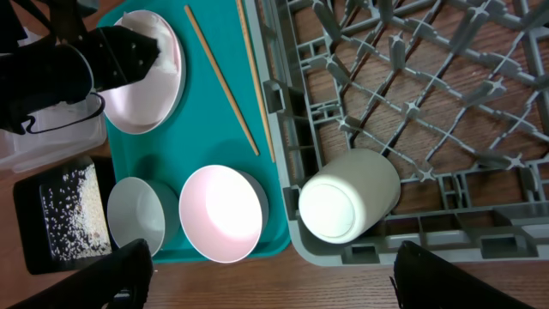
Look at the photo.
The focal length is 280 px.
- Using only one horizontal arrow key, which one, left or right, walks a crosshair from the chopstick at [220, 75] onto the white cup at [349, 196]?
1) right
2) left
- 1
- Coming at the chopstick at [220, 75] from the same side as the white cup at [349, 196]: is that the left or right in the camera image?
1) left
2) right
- 2
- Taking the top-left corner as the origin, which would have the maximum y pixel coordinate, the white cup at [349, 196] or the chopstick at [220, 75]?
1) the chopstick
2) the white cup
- 2
